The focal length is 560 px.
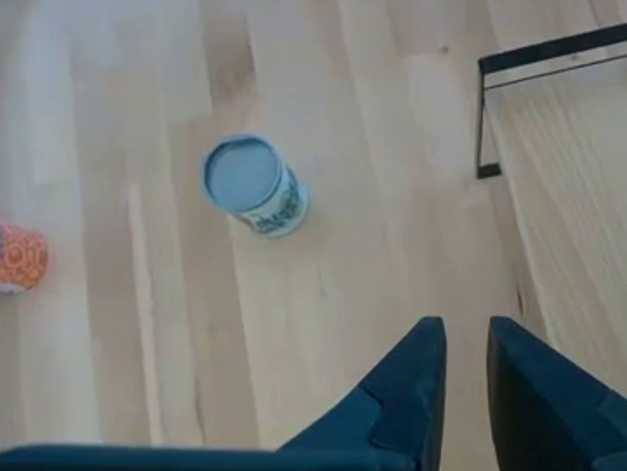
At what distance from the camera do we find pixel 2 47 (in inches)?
25.90

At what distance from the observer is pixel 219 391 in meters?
0.504

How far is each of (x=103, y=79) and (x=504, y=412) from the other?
61.3 cm

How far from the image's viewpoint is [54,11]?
655mm

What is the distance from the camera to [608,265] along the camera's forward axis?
1.002 feet

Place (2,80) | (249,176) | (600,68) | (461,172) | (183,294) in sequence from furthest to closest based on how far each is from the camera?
1. (2,80)
2. (183,294)
3. (461,172)
4. (249,176)
5. (600,68)

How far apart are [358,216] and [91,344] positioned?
268 mm

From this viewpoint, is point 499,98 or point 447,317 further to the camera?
point 447,317

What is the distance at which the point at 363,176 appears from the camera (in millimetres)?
519

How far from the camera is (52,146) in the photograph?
61.0 centimetres

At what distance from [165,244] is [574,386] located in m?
0.511

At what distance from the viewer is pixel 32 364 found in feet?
1.823

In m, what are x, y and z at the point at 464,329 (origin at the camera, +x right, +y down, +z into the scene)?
(0.128, 0.079, 0.461)

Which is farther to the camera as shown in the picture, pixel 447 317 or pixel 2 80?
pixel 2 80

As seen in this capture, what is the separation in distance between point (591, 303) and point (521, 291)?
0.152m

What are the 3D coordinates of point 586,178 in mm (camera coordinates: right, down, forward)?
(166, -35, 321)

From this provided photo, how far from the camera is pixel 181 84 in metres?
0.593

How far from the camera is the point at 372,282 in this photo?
492 mm

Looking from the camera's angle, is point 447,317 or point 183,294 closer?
point 447,317

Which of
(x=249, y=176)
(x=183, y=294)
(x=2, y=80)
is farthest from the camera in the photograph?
(x=2, y=80)

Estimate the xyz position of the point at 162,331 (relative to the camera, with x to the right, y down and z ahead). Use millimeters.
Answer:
(-132, 86, 532)

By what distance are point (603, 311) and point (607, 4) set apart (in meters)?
0.351

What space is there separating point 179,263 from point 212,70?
0.197m
